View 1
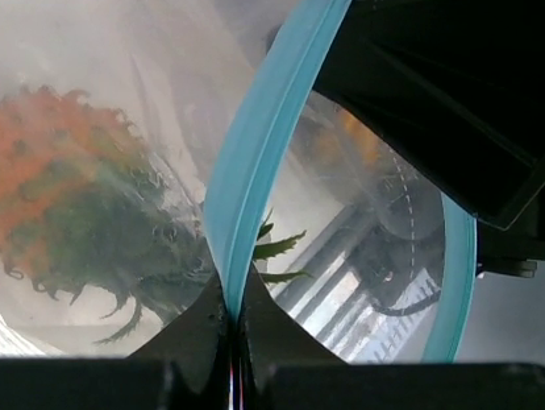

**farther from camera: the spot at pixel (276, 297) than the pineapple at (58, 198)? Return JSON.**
{"result": true}

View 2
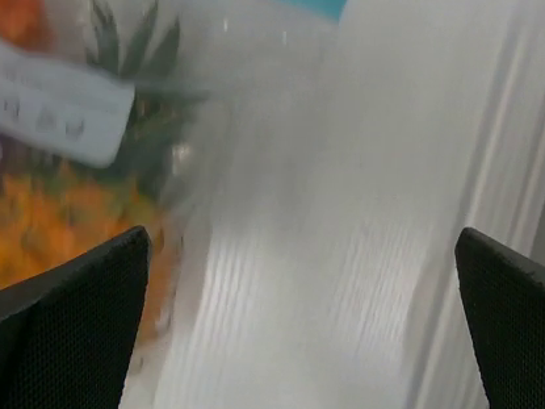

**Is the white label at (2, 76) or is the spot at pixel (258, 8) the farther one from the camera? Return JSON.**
{"result": "spot at pixel (258, 8)"}

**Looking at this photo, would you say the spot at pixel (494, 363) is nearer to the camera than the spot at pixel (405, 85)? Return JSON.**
{"result": true}

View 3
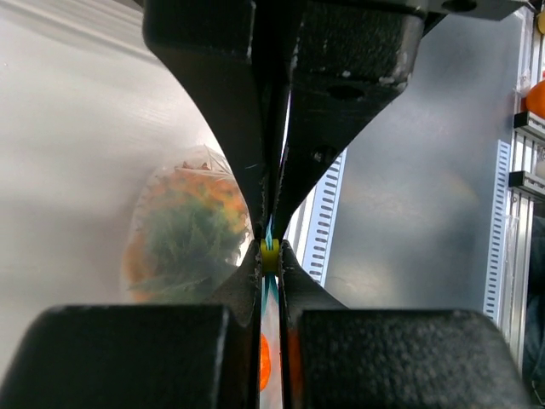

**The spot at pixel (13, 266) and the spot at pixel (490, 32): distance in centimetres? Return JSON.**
{"result_cm": 84.0}

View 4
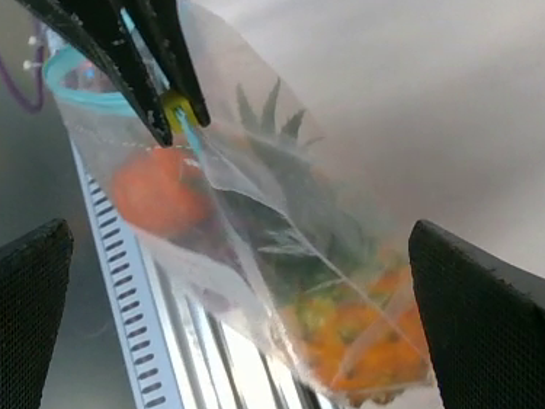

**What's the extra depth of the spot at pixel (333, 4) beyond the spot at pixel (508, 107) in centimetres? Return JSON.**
{"result_cm": 6.6}

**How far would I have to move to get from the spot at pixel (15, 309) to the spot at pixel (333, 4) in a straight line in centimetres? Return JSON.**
{"result_cm": 41.2}

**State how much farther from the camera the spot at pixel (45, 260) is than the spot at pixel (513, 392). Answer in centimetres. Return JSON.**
{"result_cm": 3.2}

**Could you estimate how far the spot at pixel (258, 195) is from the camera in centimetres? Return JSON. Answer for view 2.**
{"result_cm": 32.0}

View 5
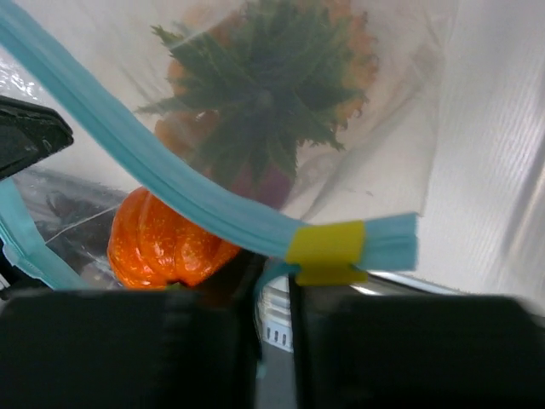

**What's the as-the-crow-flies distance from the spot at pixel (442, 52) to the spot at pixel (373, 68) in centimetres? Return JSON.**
{"result_cm": 5.0}

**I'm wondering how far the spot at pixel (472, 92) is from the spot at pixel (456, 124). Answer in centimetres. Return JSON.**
{"result_cm": 2.4}

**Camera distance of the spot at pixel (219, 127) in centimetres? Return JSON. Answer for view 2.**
{"result_cm": 31.9}

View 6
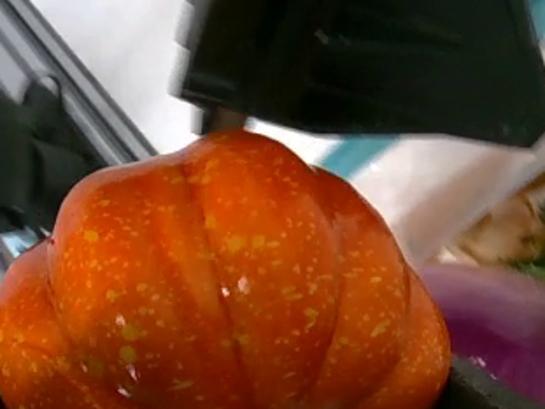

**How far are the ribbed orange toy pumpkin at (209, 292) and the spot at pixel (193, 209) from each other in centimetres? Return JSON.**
{"result_cm": 1.3}

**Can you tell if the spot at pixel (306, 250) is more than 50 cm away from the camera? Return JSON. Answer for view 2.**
{"result": false}

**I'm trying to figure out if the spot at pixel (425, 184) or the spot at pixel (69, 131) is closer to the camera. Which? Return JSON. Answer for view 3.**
{"result": "spot at pixel (69, 131)"}

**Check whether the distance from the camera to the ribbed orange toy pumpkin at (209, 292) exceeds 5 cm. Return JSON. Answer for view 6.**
{"result": true}

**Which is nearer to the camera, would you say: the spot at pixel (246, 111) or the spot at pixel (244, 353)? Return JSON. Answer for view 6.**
{"result": "spot at pixel (244, 353)"}

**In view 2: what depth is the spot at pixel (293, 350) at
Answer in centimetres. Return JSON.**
{"result_cm": 32.4}

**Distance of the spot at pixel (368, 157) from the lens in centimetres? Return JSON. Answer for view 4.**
{"result_cm": 42.5}

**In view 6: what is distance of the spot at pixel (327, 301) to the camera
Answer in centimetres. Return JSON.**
{"result_cm": 9.6}

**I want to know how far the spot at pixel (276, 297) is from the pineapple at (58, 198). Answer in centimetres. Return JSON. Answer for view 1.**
{"result_cm": 19.4}

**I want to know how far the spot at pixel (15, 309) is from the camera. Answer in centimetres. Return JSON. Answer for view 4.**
{"result_cm": 11.0}

